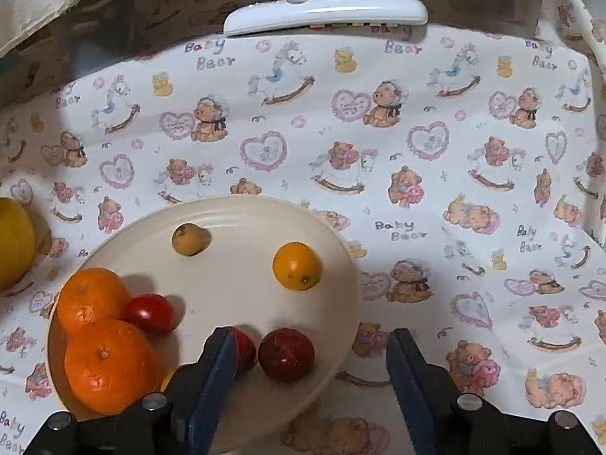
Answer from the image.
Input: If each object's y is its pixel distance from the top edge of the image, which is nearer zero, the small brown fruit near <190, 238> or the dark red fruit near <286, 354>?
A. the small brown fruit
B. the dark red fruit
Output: A
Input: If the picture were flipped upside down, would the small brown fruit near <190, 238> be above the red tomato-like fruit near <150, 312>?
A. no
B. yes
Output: A
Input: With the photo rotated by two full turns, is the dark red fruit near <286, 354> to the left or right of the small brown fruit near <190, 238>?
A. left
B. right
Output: B
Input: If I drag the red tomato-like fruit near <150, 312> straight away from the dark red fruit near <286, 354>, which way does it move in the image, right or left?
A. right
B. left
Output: B
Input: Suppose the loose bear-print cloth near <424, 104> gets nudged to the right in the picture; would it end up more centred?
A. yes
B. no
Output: B
